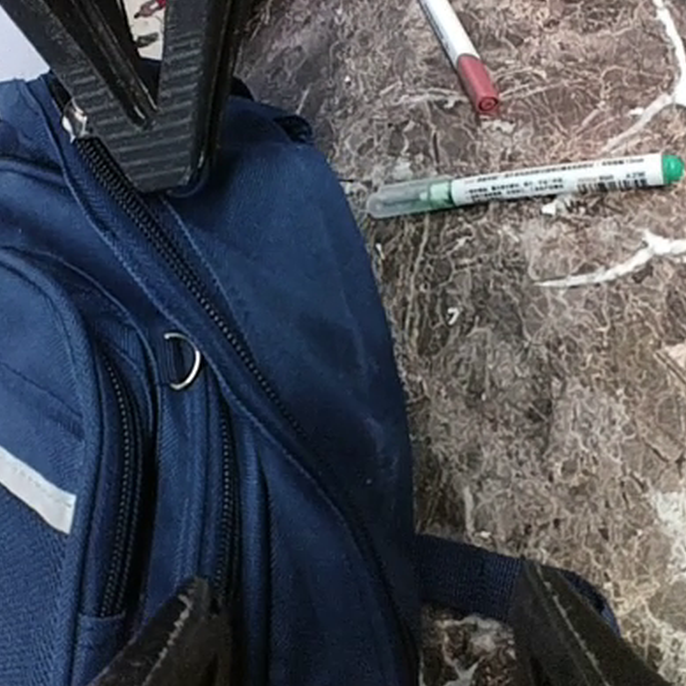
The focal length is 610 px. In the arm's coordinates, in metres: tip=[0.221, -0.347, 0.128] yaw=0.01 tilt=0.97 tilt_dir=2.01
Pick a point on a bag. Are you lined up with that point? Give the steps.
Bag: pixel (124, 397)
Where the gripper would land if lowered straight down: (554, 560)
Error right in the picture: about -0.053 m
Error up in the picture: about 0.040 m
Picture right, in the arm's axes = (cos(yaw), sin(yaw)) = (cos(0.01), sin(0.01)) = (1.000, 0.010)
Picture up, in the arm's axes = (-sin(yaw), cos(yaw)) = (-0.010, 1.000)
Move = error right * picture right + error up * picture up = -0.053 * (1.000, 0.010) + 0.040 * (-0.010, 1.000) = (-0.053, 0.039) m
Goal = tip + move = (0.221, -0.347) + (-0.053, 0.039) = (0.168, -0.308) m
Length of the move = sqrt((-0.053)^2 + 0.039^2) = 0.066 m
Lined up (within 0.02 m)? 0.066 >= 0.02, so no
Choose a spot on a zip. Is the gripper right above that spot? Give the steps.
Zip: pixel (94, 154)
Where the gripper would land if lowered straight down: (554, 560)
Error right in the picture: about -0.051 m
Error up in the picture: about 0.092 m
Picture right, in the arm's axes = (cos(yaw), sin(yaw)) = (cos(0.01), sin(0.01)) = (1.000, 0.010)
Picture up, in the arm's axes = (-sin(yaw), cos(yaw)) = (-0.010, 1.000)
Move = error right * picture right + error up * picture up = -0.051 * (1.000, 0.010) + 0.092 * (-0.010, 1.000) = (-0.052, 0.091) m
Goal = tip + move = (0.221, -0.347) + (-0.052, 0.091) = (0.169, -0.256) m
Length of the move = sqrt((-0.052)^2 + 0.091^2) = 0.105 m
Lined up (within 0.02 m)? 0.105 >= 0.02, so no
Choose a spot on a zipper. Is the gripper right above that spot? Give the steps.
Zipper: pixel (124, 529)
Where the gripper would land if lowered straight down: (554, 560)
Error right in the picture: about -0.053 m
Error up in the picture: about 0.012 m
Picture right, in the arm's axes = (cos(yaw), sin(yaw)) = (cos(0.01), sin(0.01)) = (1.000, 0.010)
Picture up, in the arm's axes = (-sin(yaw), cos(yaw)) = (-0.010, 1.000)
Move = error right * picture right + error up * picture up = -0.053 * (1.000, 0.010) + 0.012 * (-0.010, 1.000) = (-0.053, 0.011) m
Goal = tip + move = (0.221, -0.347) + (-0.053, 0.011) = (0.168, -0.336) m
Length of the move = sqrt((-0.053)^2 + 0.011^2) = 0.054 m
Lined up (within 0.02 m)? 0.054 >= 0.02, so no
